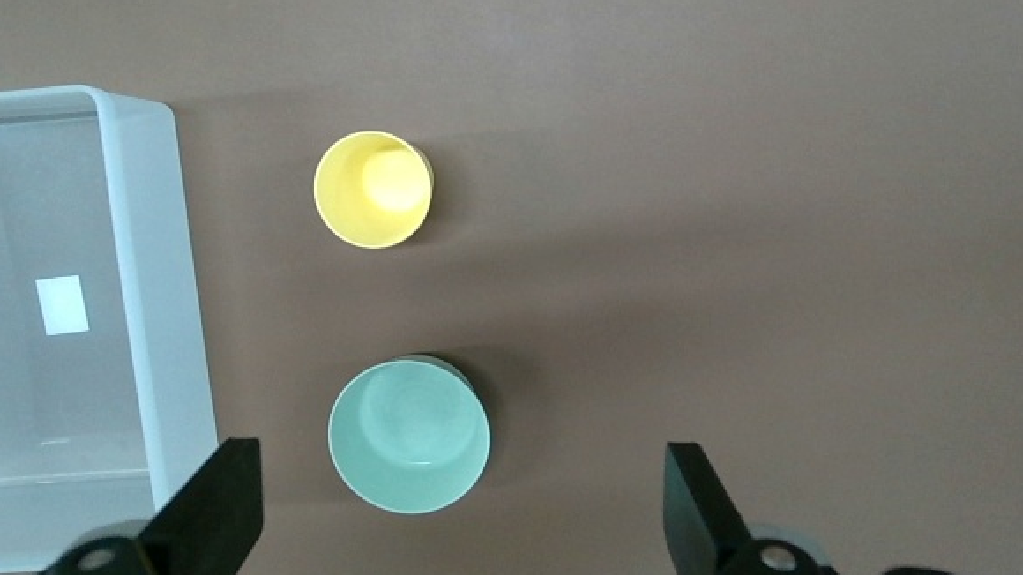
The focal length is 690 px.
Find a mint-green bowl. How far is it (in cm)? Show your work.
Pixel: (408, 425)
Opposite edges: (338, 472), (479, 401)
Size in the image = sqrt((479 - 338)^2 + (472 - 401)^2) = 158 px
Real size ≈ 11.7 cm
Distance = focal length * real size / size in the image = 690 * 11.7 / 158 = 51.1 cm
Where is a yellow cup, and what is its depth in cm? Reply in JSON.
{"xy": [373, 186], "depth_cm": 52.0}
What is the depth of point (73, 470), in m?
0.56
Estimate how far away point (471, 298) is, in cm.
53.5
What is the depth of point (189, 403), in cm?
51.1
